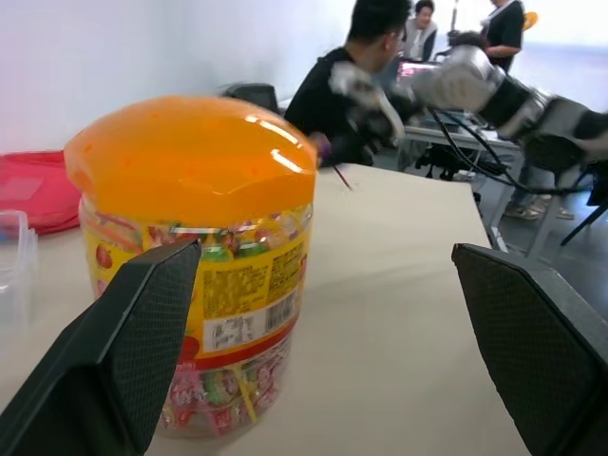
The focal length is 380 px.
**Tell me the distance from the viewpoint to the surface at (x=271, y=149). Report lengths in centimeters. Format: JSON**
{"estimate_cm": 17.7}

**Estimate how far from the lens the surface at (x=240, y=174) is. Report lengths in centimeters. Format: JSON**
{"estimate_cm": 16.2}

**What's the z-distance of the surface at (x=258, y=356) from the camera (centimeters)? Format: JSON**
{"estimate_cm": 21.2}

